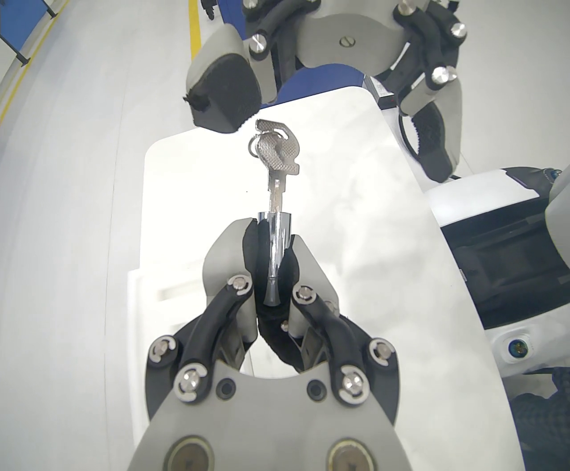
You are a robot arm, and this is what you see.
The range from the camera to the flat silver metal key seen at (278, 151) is 0.120 m.
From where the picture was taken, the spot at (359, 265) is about 0.381 m away.
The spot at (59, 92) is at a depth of 1.955 m.
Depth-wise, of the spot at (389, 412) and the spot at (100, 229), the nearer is the spot at (389, 412).
